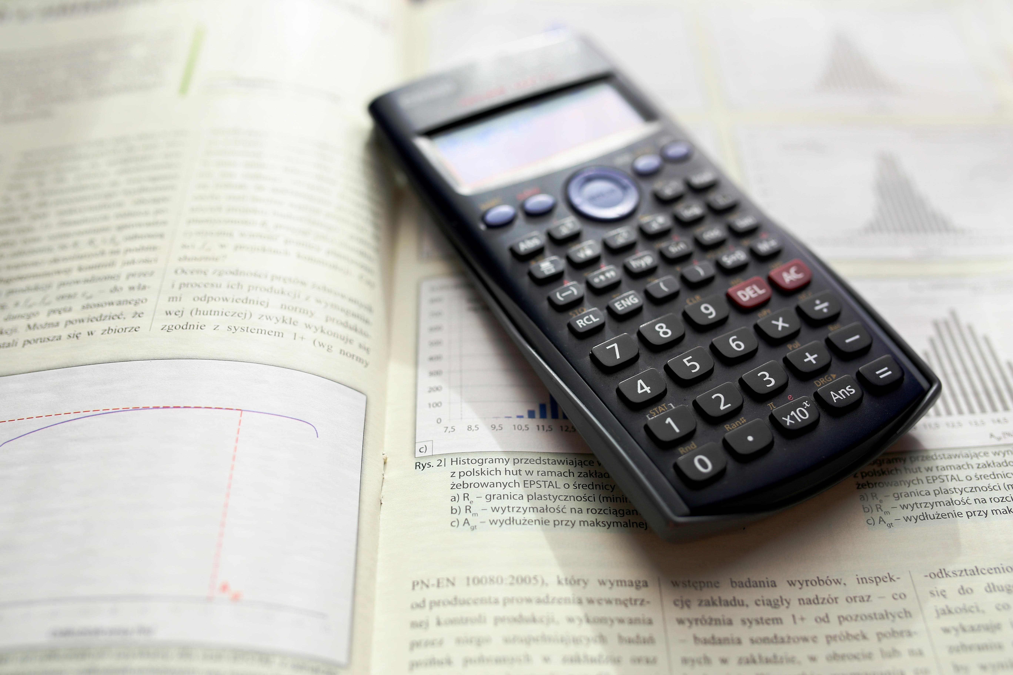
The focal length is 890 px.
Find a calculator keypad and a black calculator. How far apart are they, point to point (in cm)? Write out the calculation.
Calculator keypad: pixel (699, 327), depth ≈ 22.9 cm
Black calculator: pixel (649, 286), depth ≈ 23.6 cm
Gap in the image plane ≈ 1.6 cm
Depth gap = 23.6 − 22.9 = 0.7 cm
Total distance = √(gap in the image plane² + depth gap²) = √(1.6² + 0.7²) = 1.7 cm
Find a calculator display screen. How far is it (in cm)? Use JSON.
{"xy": [534, 134], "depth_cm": 27.9}
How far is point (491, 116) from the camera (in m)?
0.283
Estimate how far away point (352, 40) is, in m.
0.311
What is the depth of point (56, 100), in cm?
29.0
